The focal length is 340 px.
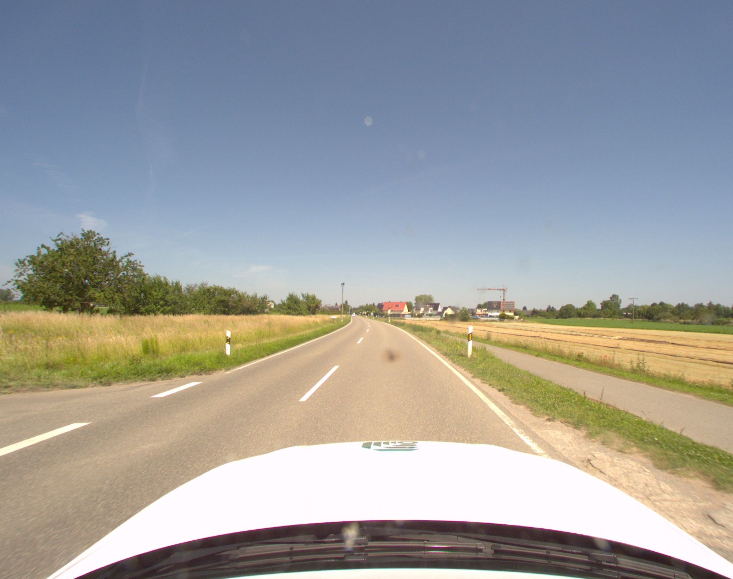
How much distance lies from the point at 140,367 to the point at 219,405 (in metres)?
4.90

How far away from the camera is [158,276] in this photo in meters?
36.6

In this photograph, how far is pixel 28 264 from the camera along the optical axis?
2780 centimetres

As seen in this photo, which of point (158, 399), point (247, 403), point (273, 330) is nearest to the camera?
point (247, 403)

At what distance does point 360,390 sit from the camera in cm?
682

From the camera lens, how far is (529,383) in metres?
6.98

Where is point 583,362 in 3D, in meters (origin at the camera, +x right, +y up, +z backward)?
(8.65, -2.87, -13.10)

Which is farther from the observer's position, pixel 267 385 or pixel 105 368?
pixel 105 368

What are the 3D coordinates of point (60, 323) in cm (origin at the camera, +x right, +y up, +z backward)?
(-1792, -200, -2123)

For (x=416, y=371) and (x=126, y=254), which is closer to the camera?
(x=416, y=371)

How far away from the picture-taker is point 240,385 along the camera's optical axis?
25.5 ft

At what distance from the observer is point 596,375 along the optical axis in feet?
31.7

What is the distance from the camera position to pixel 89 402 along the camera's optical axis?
6605 mm

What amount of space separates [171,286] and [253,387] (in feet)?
130

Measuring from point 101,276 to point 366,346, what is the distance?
1074 inches

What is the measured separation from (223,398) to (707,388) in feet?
37.3

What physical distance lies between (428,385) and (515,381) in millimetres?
1855

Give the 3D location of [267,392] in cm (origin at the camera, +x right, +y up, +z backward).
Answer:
(-198, -207, -698)

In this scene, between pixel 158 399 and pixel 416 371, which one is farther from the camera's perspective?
pixel 416 371

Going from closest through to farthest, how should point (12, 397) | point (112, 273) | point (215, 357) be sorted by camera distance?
1. point (12, 397)
2. point (215, 357)
3. point (112, 273)

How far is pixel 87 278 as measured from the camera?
101ft

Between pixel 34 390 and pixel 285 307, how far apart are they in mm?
60702

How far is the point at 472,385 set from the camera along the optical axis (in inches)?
273
